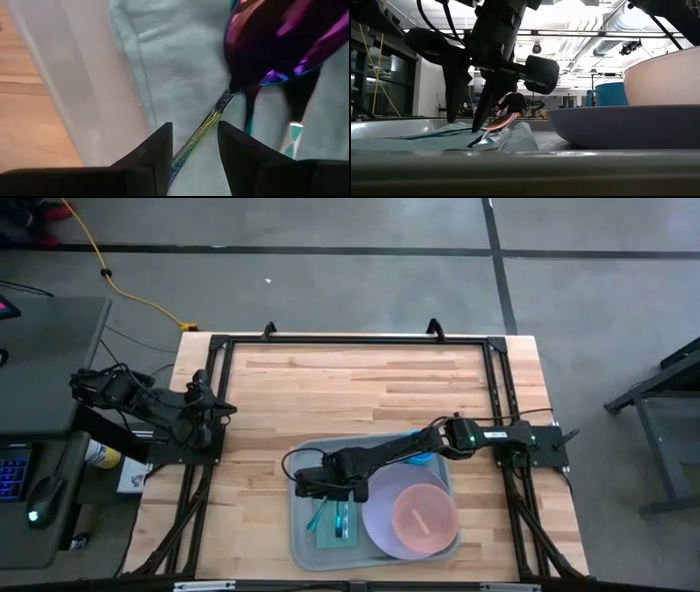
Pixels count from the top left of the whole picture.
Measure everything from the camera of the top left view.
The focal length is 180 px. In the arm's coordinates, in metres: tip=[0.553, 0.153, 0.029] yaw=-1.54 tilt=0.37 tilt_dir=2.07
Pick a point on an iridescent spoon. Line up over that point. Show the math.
Iridescent spoon: pixel (273, 43)
Where the gripper would land: (198, 119)
Error right in the image ≈ 0.033 m
Error up in the image ≈ 0.052 m
Image right, in the arm's axes = (cos(yaw), sin(yaw)) = (cos(-1.54), sin(-1.54)) = (0.031, -1.000)
Image up, in the arm's axes = (-sin(yaw), cos(yaw)) = (1.000, 0.031)
Move = error right * image right + error up * image up = 0.033 * (0.031, -1.000) + 0.052 * (1.000, 0.031) = (0.053, -0.031) m
Target = tip + move = (0.553, 0.153) + (0.053, -0.031) = (0.606, 0.122) m
Distance to move = sqrt(0.053^2 + (-0.031)^2) = 0.061 m
Lined up before moving (within 0.02 m)? 0.061 >= 0.02, so no
